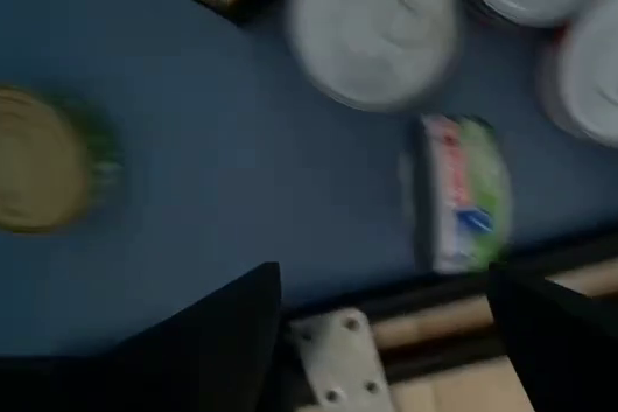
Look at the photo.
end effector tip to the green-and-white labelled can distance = 7.9 centimetres
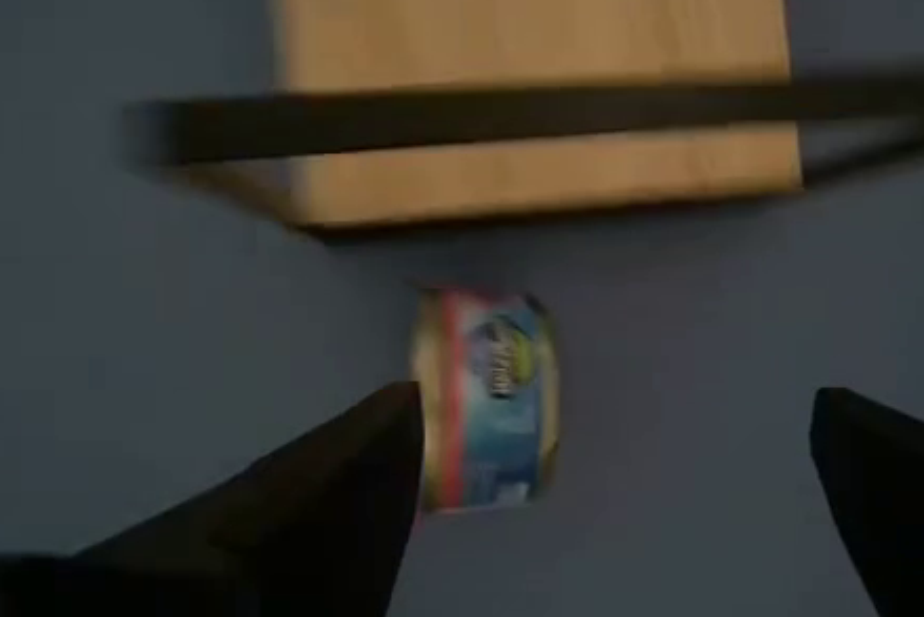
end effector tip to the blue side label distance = 11.9 centimetres
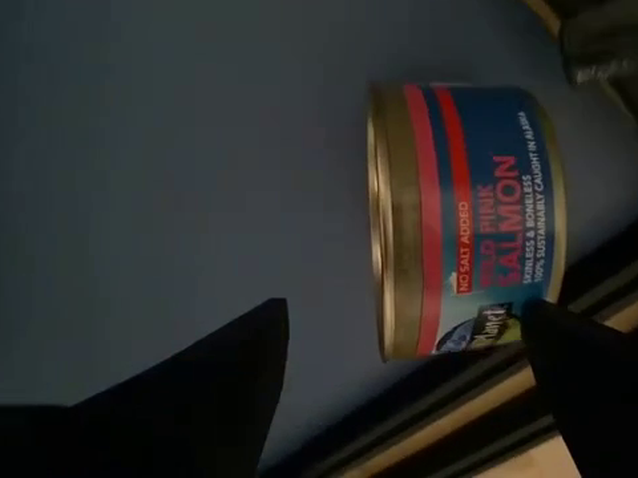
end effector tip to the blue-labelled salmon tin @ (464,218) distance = 2.7 centimetres
